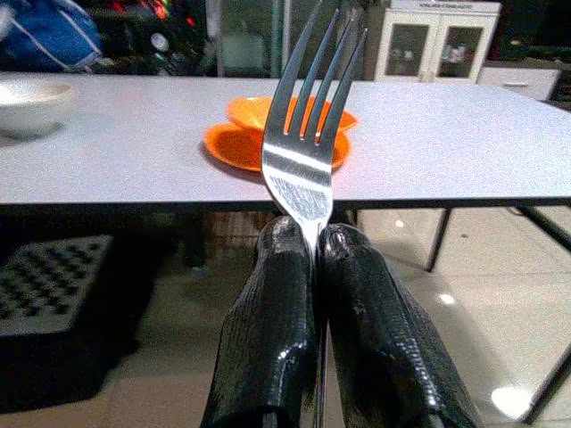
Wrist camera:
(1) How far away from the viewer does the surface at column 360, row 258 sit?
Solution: 7.6 cm
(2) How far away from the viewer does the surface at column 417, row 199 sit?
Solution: 41.3 cm
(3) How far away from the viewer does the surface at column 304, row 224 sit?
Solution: 10.5 cm
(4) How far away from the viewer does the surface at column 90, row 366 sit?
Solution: 84.8 cm
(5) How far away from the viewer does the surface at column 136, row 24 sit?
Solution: 118.8 cm
